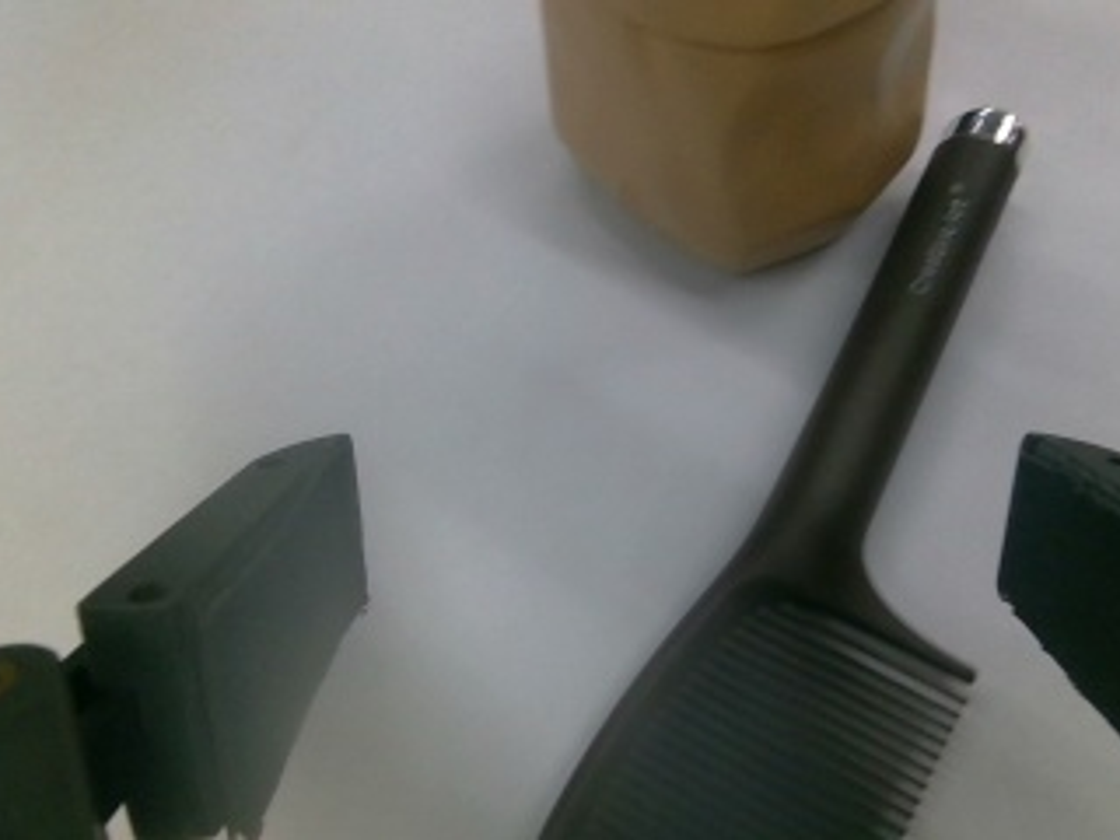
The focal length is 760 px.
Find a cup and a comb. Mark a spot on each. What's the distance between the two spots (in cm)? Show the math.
Cup: pixel (740, 113), depth ~ 13.4 cm
Comb: pixel (855, 456), depth ~ 14.2 cm
Offset across the image ~ 6.5 cm
Depth offset = 14.2 - 13.4 = 0.8 cm
Distance = sqrt(offset across the image**2 + depth offset**2) = sqrt(6.5**2 + 0.8**2) = 6.5 cm
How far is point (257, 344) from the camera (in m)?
0.18
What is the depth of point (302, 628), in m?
0.08
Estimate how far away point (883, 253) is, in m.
0.17
